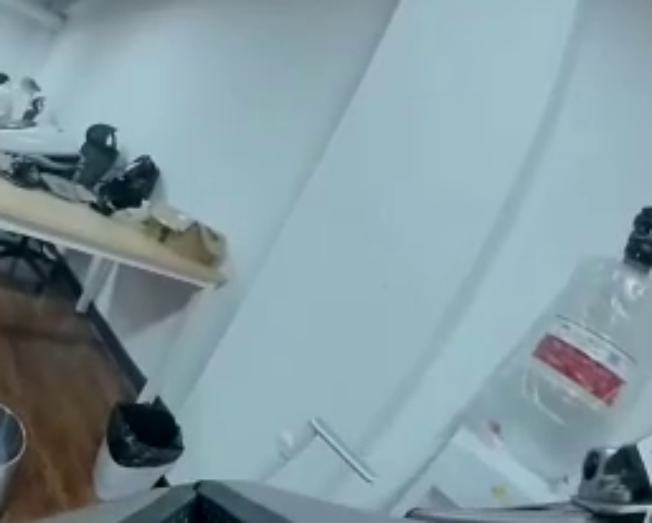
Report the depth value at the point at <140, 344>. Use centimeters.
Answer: ~172 centimeters
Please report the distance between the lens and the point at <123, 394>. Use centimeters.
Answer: ~154 centimeters
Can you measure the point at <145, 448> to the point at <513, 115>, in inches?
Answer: ~53 inches
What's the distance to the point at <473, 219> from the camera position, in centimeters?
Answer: ~94 centimeters
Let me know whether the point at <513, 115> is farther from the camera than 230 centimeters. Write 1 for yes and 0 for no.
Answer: 0
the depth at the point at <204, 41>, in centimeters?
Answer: ~211 centimeters
